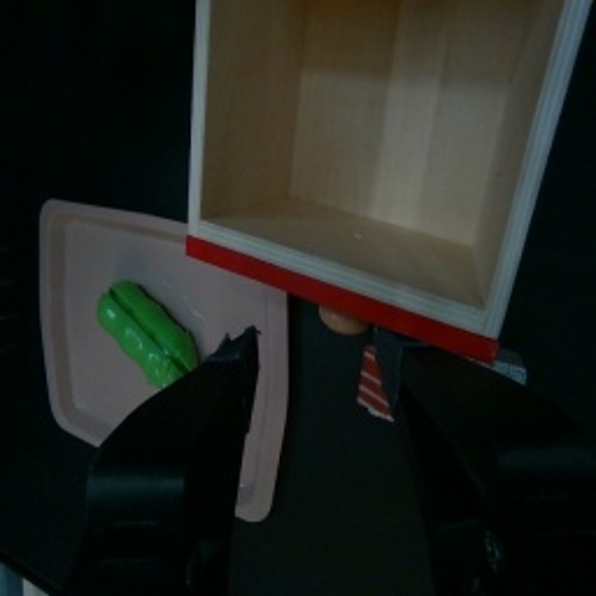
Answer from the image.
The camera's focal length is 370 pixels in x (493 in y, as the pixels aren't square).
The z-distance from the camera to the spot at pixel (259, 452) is nine inches.
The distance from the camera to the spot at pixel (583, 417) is six inches.
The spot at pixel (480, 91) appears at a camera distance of six inches.
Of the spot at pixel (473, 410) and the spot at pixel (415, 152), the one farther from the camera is the spot at pixel (415, 152).
